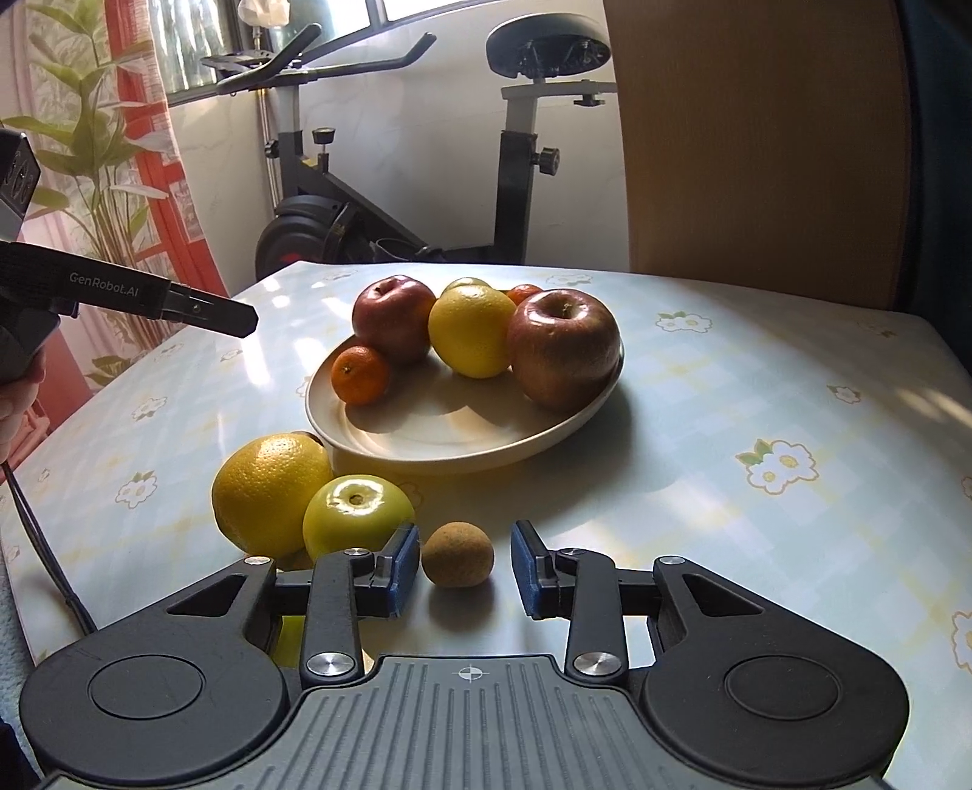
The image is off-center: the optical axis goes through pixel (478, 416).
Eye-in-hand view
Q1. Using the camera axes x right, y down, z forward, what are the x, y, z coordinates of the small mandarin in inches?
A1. (-2.6, -1.2, 10.9)

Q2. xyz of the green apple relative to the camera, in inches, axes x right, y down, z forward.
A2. (-1.6, 1.4, 6.6)

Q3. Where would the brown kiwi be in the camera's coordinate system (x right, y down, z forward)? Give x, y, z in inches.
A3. (-0.1, 1.9, 6.5)

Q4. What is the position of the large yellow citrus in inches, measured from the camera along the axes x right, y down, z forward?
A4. (-3.4, 1.1, 7.1)

